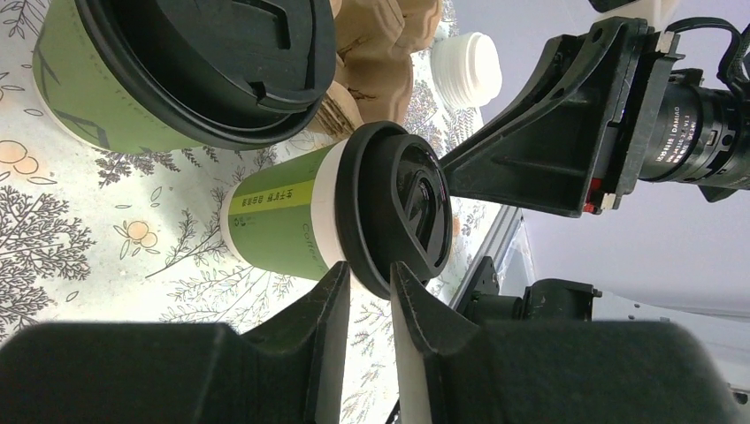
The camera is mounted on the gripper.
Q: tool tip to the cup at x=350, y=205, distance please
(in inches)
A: 1.0
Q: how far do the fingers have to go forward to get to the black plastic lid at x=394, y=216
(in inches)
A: 0.7
